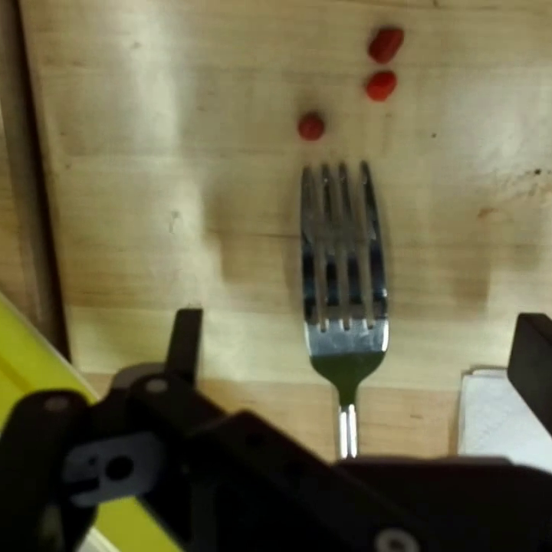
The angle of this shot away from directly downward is 22°.
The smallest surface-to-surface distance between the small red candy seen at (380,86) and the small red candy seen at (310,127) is 0.6 inches.
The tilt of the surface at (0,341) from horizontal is 89°.
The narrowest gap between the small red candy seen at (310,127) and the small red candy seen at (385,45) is 0.8 inches.
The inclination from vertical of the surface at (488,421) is 89°.
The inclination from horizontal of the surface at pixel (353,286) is 11°.
